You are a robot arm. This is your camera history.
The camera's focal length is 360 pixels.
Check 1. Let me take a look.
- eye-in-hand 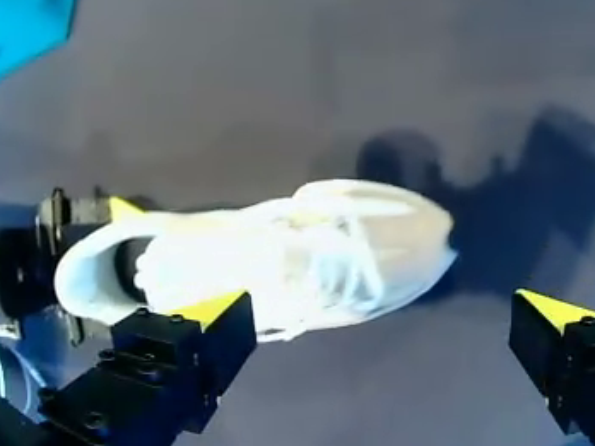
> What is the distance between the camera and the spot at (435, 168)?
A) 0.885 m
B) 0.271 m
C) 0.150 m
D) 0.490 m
B)
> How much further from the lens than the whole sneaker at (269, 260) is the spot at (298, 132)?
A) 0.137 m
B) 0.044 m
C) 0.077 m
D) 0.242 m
C)
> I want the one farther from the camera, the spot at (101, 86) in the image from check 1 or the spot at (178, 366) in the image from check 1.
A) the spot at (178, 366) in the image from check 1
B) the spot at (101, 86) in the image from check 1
B)
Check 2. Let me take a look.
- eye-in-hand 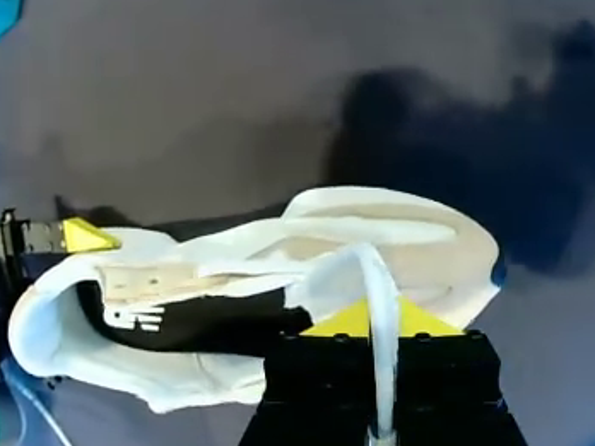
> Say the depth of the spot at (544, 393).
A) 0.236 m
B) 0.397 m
A)
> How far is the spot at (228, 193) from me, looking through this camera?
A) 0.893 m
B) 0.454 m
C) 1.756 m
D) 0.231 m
D)
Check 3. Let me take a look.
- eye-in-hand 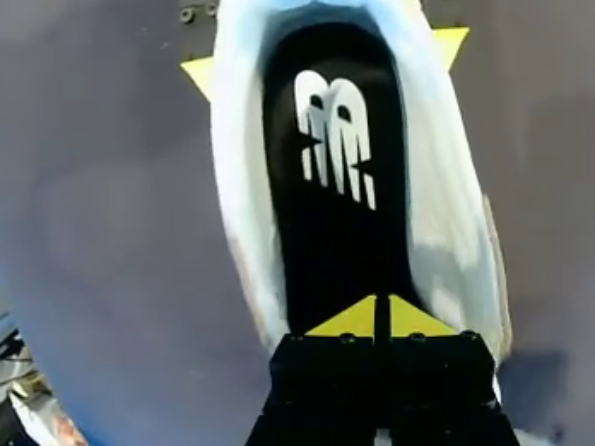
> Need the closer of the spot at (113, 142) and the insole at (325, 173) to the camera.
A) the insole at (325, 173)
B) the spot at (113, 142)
A)
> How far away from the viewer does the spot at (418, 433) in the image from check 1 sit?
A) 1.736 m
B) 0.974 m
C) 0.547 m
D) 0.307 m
D)
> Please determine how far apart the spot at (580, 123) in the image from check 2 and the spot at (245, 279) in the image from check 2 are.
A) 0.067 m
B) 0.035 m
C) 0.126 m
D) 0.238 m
D)
